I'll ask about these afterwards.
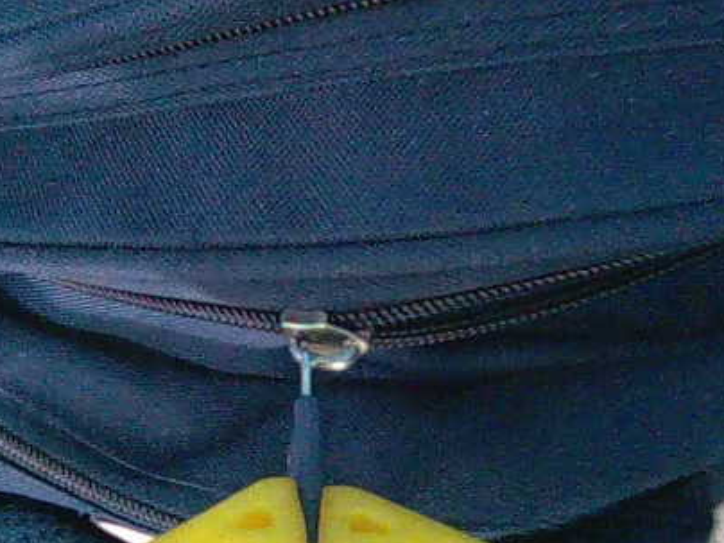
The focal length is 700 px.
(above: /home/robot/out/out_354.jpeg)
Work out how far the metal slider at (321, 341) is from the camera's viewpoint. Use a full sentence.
The camera sees the metal slider at (321, 341) at a depth of 11.7 centimetres.

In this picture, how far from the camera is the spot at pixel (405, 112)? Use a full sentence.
In camera coordinates, the spot at pixel (405, 112) has a depth of 10.5 centimetres.

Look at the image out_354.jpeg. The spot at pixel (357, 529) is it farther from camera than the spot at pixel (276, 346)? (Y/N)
N

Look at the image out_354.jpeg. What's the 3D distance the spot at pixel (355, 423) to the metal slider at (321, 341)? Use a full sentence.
The distance from the spot at pixel (355, 423) to the metal slider at (321, 341) is 2.2 centimetres.

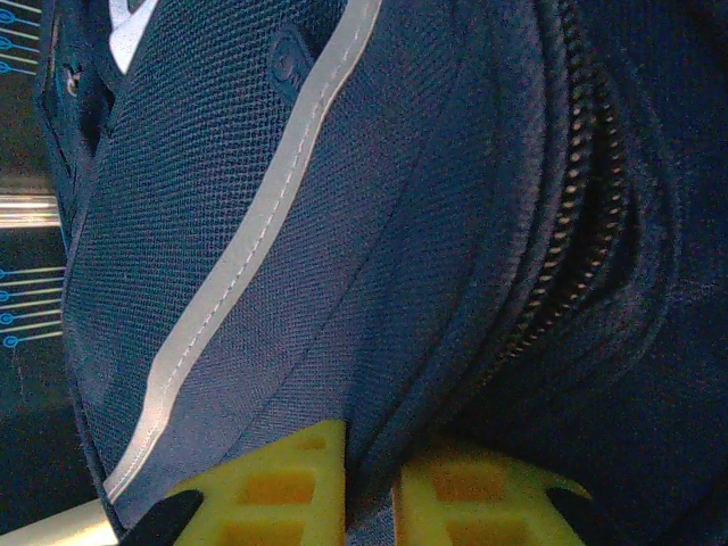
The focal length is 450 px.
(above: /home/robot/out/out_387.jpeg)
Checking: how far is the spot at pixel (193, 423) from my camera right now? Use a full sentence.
From the viewpoint of this photo, the spot at pixel (193, 423) is 13.9 centimetres away.

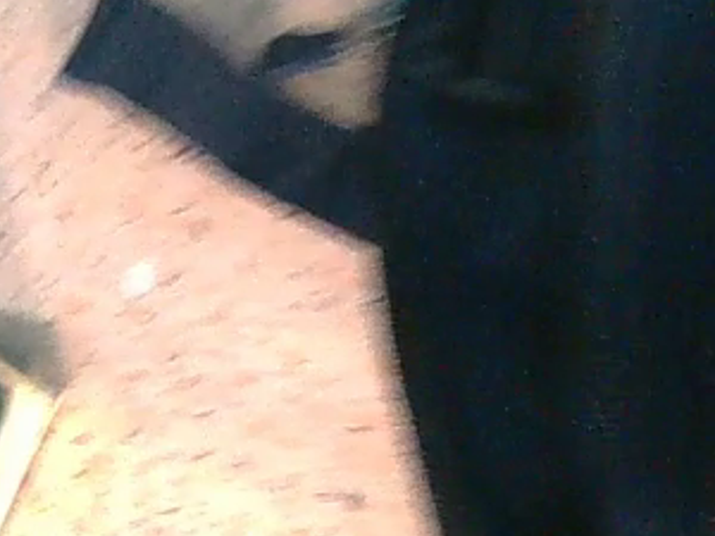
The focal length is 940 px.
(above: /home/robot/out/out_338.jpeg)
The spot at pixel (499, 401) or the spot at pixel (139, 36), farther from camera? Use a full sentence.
Between the spot at pixel (499, 401) and the spot at pixel (139, 36), the object deeper in the scene is the spot at pixel (139, 36).

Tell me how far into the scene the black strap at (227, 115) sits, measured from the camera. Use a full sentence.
The estimated depth of the black strap at (227, 115) from the camera is 20.6 centimetres.

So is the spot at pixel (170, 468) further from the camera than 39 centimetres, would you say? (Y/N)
N

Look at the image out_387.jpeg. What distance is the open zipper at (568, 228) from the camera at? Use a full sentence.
From where the picture was taken, the open zipper at (568, 228) is about 6.2 centimetres away.

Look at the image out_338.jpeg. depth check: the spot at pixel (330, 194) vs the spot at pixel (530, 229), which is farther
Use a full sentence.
Between the spot at pixel (530, 229) and the spot at pixel (330, 194), the one that lies farther from the camera is the spot at pixel (330, 194).

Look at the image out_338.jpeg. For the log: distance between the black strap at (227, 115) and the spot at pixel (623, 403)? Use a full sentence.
The Euclidean distance from the black strap at (227, 115) to the spot at pixel (623, 403) measures 10.6 centimetres.

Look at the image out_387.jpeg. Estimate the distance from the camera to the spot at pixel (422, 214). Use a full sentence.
The camera depth at the spot at pixel (422, 214) is 7.5 centimetres.

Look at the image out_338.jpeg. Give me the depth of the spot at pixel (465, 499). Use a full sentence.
The depth of the spot at pixel (465, 499) is 16.1 centimetres.

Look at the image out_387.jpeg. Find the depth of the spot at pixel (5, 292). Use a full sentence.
The z-distance from the camera to the spot at pixel (5, 292) is 68.9 centimetres.

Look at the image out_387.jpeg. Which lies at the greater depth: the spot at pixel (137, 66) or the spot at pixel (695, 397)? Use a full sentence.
In terms of distance to the camera, between the spot at pixel (137, 66) and the spot at pixel (695, 397) the larger belongs to the spot at pixel (137, 66).

